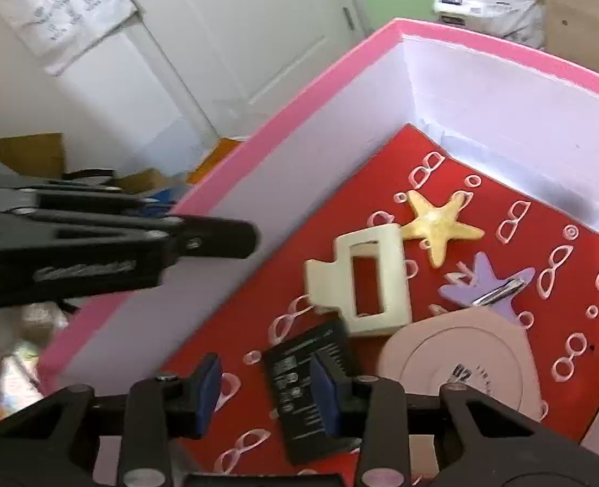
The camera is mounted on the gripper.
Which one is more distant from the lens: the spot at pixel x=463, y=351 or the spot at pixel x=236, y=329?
the spot at pixel x=236, y=329
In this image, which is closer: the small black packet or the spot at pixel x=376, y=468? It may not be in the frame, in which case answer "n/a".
the spot at pixel x=376, y=468
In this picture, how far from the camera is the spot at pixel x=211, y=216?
206 mm
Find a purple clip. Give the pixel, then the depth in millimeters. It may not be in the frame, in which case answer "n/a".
x=486, y=284, 195 mm
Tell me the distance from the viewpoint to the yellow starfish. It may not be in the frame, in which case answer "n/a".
223 mm
